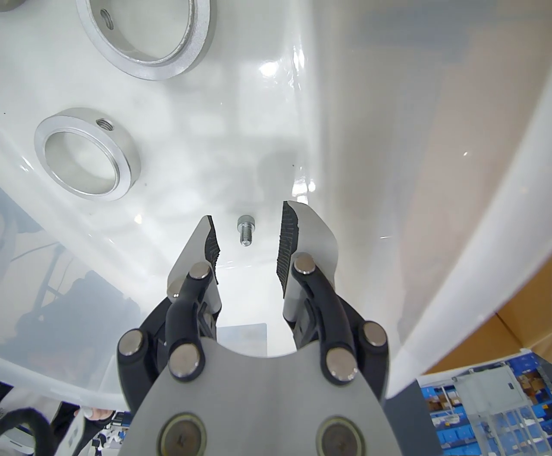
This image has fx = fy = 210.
Checking pixel column 184, row 339 against the small bolt at column 245, row 232, the farther from the camera turns out to be the small bolt at column 245, row 232.
Checking pixel column 50, row 273 against pixel column 283, row 388, the farther from the camera turns out to be pixel column 50, row 273.
Checking pixel column 293, row 180 against pixel column 174, row 321, the farther from the camera turns out to be pixel column 293, row 180.
From where the picture was taken, pixel column 200, row 256 is about 9.4cm away.
Pixel column 420, row 28 sits 7.9cm from the camera.
The distance of pixel column 50, row 273 from pixel column 420, row 28 is about 26.9cm.
